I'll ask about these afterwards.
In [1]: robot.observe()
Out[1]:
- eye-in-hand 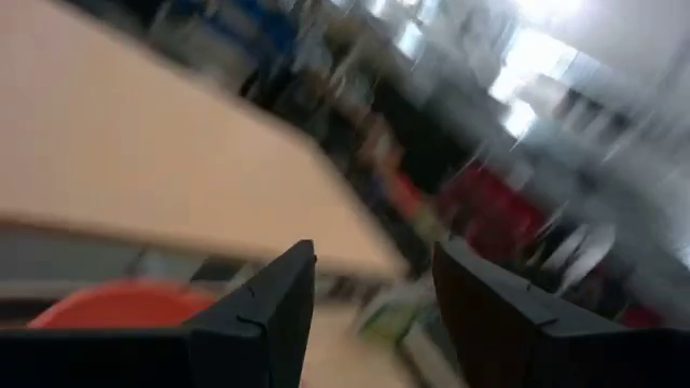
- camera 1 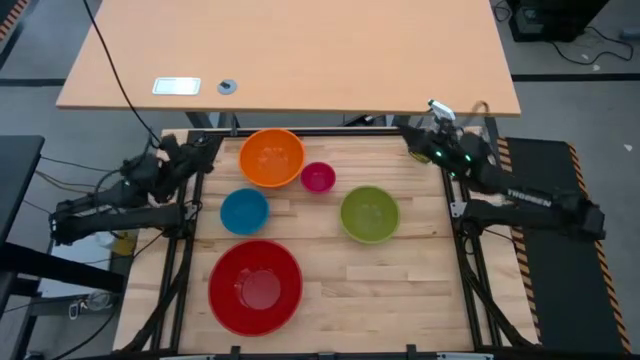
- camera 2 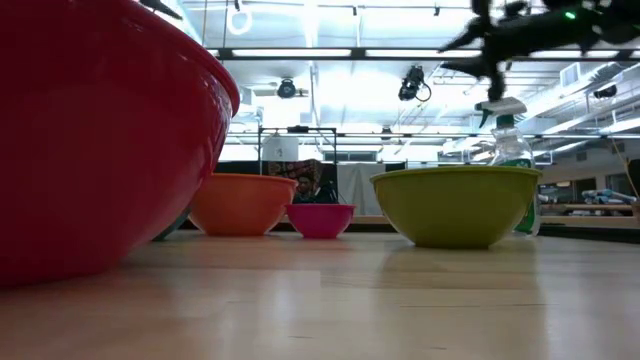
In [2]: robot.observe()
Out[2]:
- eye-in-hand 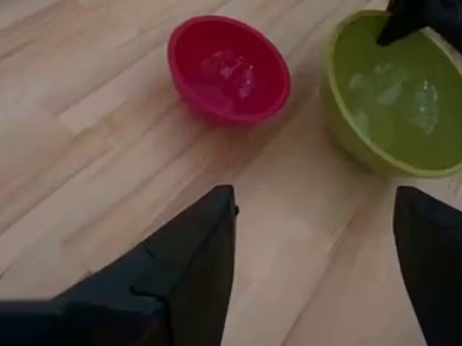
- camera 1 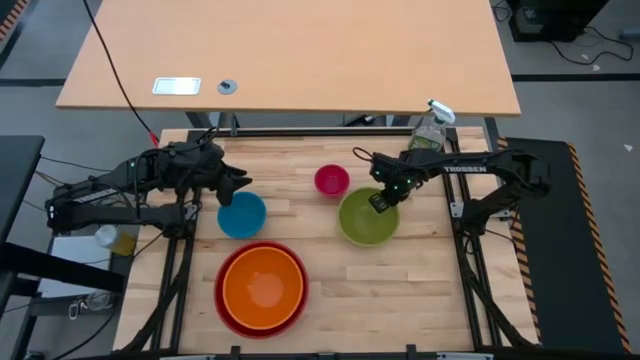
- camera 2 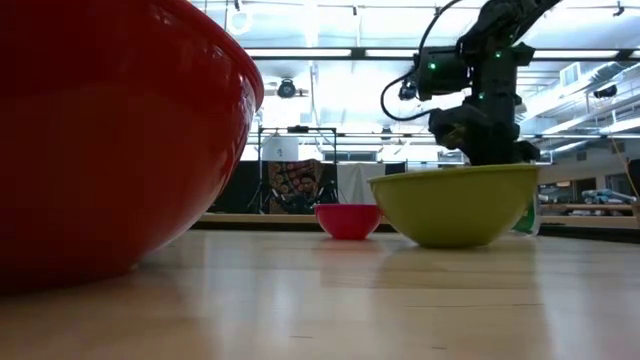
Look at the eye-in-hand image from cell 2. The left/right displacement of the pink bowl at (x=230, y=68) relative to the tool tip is 6.4 centimeters left.
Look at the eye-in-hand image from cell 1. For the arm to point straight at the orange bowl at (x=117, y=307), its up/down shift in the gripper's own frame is 14.5 centimeters down.
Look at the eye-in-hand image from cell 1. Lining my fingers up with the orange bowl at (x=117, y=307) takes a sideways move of 21.8 centimeters left.
